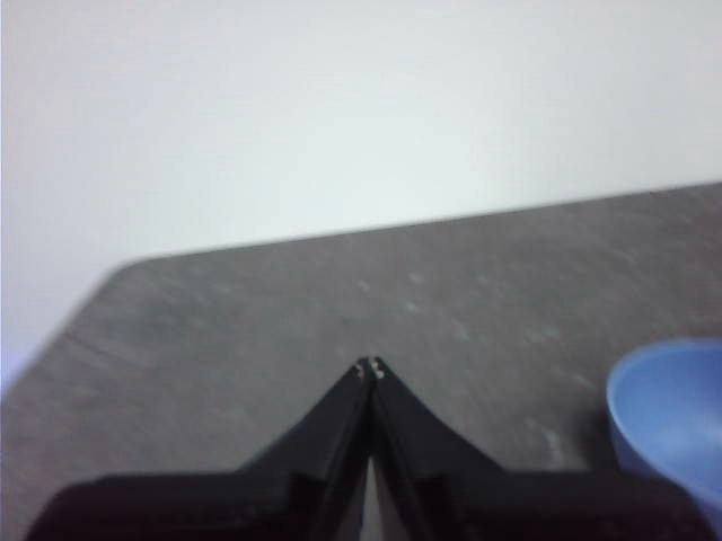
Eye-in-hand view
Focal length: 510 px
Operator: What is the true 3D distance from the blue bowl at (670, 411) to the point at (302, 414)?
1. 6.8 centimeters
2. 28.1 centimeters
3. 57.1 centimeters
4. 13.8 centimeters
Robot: 2
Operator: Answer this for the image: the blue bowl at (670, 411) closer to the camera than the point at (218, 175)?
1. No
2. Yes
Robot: 2
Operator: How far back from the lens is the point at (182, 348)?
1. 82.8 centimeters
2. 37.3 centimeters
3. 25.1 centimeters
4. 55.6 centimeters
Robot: 4
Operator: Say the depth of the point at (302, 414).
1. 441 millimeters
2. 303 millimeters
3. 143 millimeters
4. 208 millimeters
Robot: 1
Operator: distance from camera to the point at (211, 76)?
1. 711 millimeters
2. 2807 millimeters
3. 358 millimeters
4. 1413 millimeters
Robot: 1
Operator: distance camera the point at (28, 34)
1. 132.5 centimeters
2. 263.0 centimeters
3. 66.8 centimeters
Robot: 3
